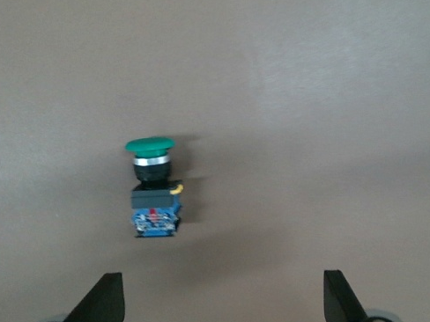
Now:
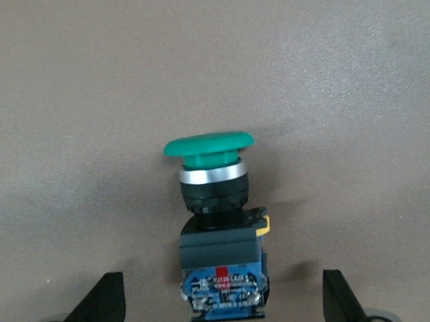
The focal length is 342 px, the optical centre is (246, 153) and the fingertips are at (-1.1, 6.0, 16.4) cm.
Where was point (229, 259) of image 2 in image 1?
[156, 205]
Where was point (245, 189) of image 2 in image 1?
[168, 169]
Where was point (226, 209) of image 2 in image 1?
[155, 179]
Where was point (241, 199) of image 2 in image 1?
[165, 174]
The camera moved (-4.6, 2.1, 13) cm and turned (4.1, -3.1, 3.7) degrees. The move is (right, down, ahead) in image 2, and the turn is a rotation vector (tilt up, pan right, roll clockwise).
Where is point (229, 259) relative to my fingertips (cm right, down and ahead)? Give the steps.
Match in image 1: (156, 205)
Lens distortion: small
Without the rotation = (156, 205) rotated by (-4.1, 3.1, -3.7) degrees = (179, 235)
Shift in x = 179 - 229 = -50 px
Pixels from centre = 179 - 246 = -67 px
Depth = (focal length * move right - pixels from centre * move ahead) / shift = (342 * (-4.6) - (-67) * 13) / (-50) = (-1573.2 - (-871)) / (-50) = -702.2 / (-50) = 14.0 cm
Right of the camera = (x - centre x) * depth / focal length = (229 - 246) * 14.0 / 342 = -0.7 cm
Down from the camera = (y - centre y) * depth / focal length = (259 - 153) * 14.0 / 342 = 4.3 cm
From the fingertips = (right, down, depth) - fingertips = (-0.7, 4.3, 14.0) - (-1.1, 6.0, 16.4) = (0.4, -1.7, -2.4) cm
Would the fingertips close on that exact spot? no
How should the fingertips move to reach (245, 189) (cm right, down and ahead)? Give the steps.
Match in image 1: (168, 169)
Lens distortion: small
Without the rotation = (168, 169) rotated by (-4.1, 3.1, -3.7) degrees = (189, 198)
Shift in x = 189 - 245 = -56 px
Pixels from centre = 189 - 246 = -57 px
Depth = (focal length * move right - pixels from centre * move ahead) / shift = (342 * (-4.6) - (-57) * 13) / (-56) = (-1573.2 - (-741)) / (-56) = -832.2 / (-56) = 14.9 cm
Right of the camera = (x - centre x) * depth / focal length = (245 - 246) * 14.9 / 342 = 0.0 cm
Down from the camera = (y - centre y) * depth / focal length = (189 - 153) * 14.9 / 342 = 1.6 cm
From the fingertips = (right, down, depth) - fingertips = (0.0, 1.6, 14.9) - (-1.1, 6.0, 16.4) = (1.1, -4.4, -1.5) cm
Would the fingertips close on that exact spot? no
